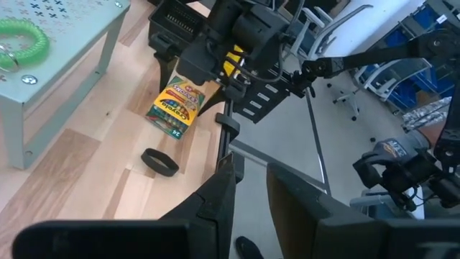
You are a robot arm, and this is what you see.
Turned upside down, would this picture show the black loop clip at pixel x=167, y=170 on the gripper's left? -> no
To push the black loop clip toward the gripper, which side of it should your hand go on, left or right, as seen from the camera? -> left
